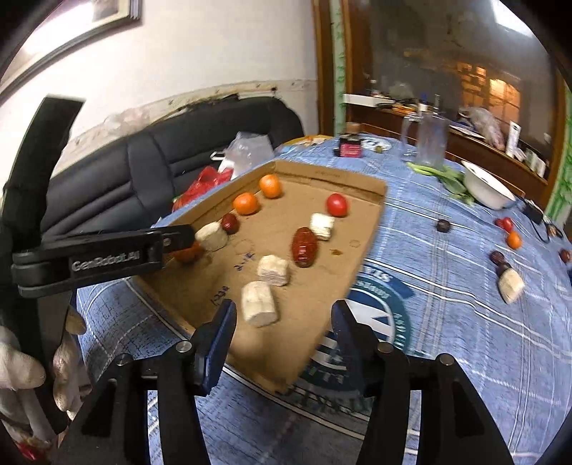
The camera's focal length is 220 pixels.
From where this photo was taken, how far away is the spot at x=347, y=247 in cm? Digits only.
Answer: 24.3
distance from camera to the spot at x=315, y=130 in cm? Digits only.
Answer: 157.9
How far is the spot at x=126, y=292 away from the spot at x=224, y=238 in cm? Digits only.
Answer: 13.4
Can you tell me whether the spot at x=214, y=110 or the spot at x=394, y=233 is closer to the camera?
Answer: spot at x=394, y=233
